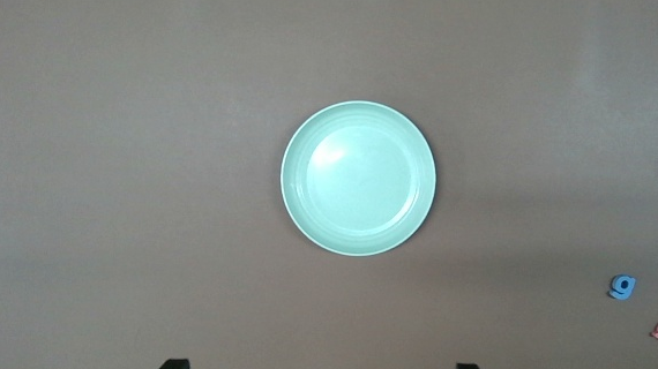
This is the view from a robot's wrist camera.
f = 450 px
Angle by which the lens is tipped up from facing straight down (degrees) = 7
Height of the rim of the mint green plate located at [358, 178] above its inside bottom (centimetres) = 2
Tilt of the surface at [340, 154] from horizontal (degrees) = 1
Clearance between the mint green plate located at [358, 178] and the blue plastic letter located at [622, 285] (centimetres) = 27
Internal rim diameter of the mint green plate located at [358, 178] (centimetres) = 19
